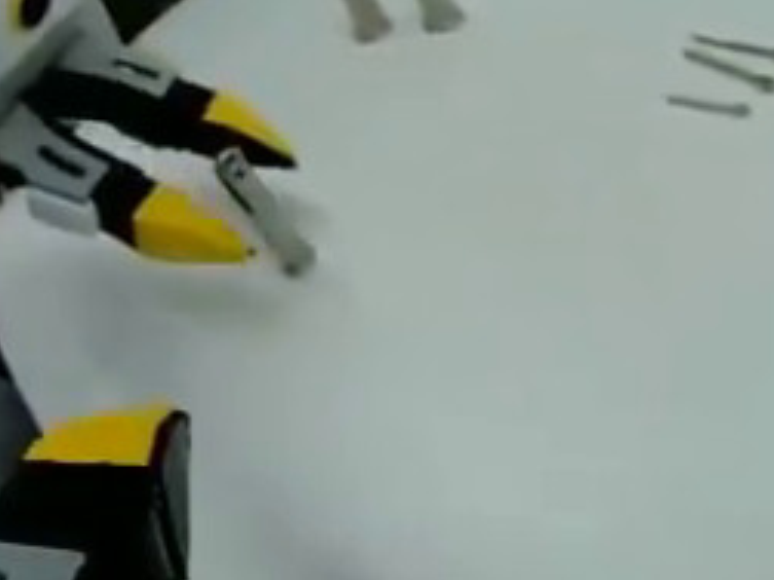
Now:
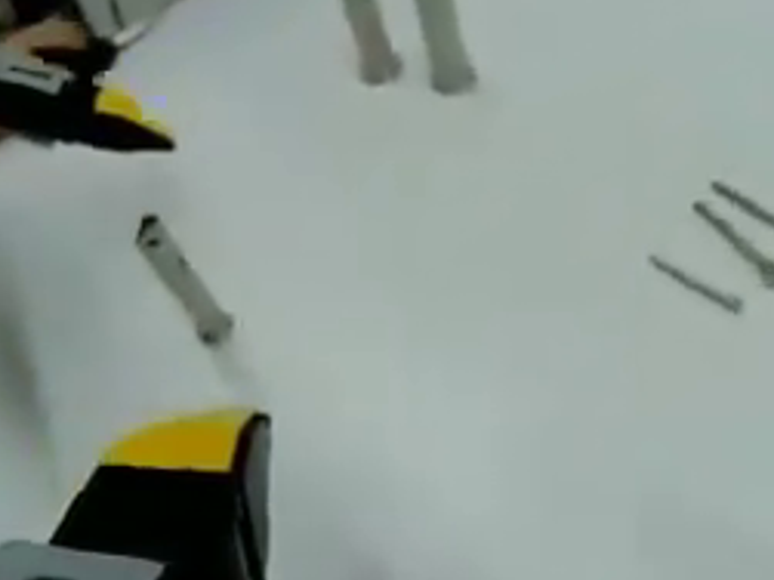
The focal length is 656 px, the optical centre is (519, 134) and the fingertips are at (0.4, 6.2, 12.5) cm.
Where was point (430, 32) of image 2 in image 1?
out of view
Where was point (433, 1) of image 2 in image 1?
out of view
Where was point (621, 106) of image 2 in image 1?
[596, 3]
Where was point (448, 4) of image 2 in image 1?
out of view
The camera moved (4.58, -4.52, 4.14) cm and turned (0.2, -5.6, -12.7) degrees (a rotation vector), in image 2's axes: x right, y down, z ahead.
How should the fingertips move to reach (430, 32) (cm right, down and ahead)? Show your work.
Same point in image 1: out of view, so can't triangulate
Depth ≈ 33.9 cm
Right of the camera = (x - centre x) × depth / focal length = (430 - 519) × 33.9 / 656 = -4.6 cm
Down from the camera = (y - centre y) × depth / focal length = (32 - 134) × 33.9 / 656 = -5.3 cm
Offset = (right, down, depth) - fingertips = (-4.6, -5.3, 33.9) - (0.4, 6.2, 12.5) = (-5.0, -11.5, 21.4) cm
Between the fingers? no
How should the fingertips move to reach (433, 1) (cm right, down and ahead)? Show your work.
Same point in image 1: out of view, so can't triangulate
Depth ≈ 32.8 cm
Right of the camera ≈ -4.4 cm
Down from the camera ≈ -6.8 cm
Offset = (right, down, depth) - fingertips = (-4.4, -6.8, 32.8) - (0.4, 6.2, 12.5) = (-4.8, -13.0, 20.3) cm
Between the fingers? no
